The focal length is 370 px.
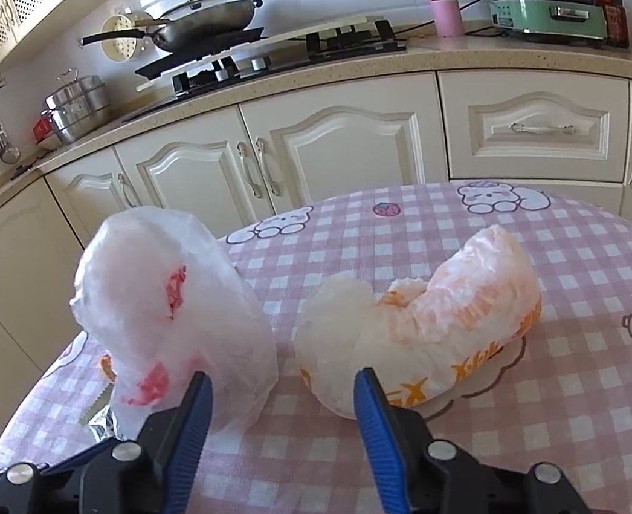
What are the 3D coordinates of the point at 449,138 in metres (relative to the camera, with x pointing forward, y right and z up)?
(0.664, 0.259, 0.229)

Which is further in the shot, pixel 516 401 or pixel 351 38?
pixel 351 38

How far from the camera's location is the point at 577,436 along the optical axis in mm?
121

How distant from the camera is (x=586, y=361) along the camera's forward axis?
14.8cm

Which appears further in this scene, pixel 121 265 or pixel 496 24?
pixel 496 24

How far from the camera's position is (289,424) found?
16.6cm

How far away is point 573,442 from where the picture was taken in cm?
11.9

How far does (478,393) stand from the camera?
0.511 ft

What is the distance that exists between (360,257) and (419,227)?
5.4cm

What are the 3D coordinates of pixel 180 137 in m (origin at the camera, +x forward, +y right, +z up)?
(0.815, -0.316, 0.290)

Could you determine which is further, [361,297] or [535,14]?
[535,14]

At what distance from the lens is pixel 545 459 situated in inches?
4.66

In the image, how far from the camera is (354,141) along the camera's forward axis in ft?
2.372

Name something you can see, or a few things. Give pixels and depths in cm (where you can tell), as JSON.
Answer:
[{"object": "crumpled clear pink plastic bag", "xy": [180, 305]}, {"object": "white-and-orange printed bag", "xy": [429, 329], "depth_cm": 14.4}]

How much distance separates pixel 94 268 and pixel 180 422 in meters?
0.073

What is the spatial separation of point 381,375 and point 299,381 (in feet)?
0.195

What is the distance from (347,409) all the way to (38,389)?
0.793 ft

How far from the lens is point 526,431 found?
13.2 centimetres
